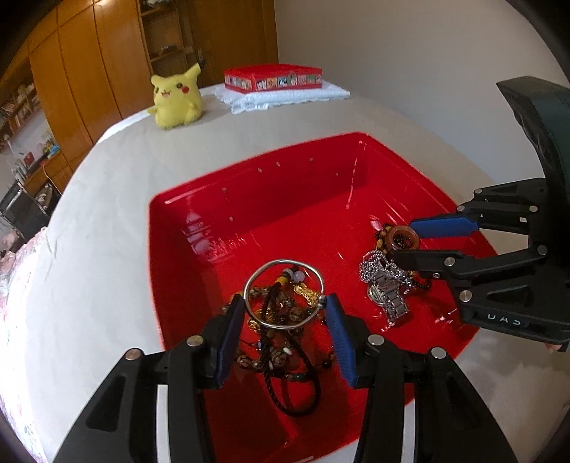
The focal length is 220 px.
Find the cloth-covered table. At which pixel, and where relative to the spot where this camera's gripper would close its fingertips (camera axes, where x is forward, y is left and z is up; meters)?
(106, 199), offset (0.162, 0.322, 0.113)

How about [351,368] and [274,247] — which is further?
[274,247]

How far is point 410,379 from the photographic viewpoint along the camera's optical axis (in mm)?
62

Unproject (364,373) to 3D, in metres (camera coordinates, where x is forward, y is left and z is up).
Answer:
(0.064, -0.028, -0.046)

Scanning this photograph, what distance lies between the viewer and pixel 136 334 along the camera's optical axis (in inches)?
6.30

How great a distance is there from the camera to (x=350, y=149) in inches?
9.29

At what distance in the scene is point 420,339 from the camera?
0.493 feet

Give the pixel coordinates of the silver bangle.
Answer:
[283,291]

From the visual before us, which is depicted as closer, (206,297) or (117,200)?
(206,297)

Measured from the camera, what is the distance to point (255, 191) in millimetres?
226

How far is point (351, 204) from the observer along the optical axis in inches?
9.73

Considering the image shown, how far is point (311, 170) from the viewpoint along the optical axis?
23.9cm

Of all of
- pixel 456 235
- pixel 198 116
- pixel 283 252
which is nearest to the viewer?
pixel 456 235

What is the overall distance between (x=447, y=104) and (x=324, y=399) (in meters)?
1.17

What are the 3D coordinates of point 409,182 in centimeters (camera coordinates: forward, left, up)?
(19.6, -13.0, 6.3)

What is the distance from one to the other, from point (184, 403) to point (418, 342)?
0.599ft

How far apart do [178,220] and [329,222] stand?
0.521ft

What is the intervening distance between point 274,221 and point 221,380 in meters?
0.19

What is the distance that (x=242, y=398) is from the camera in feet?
0.44
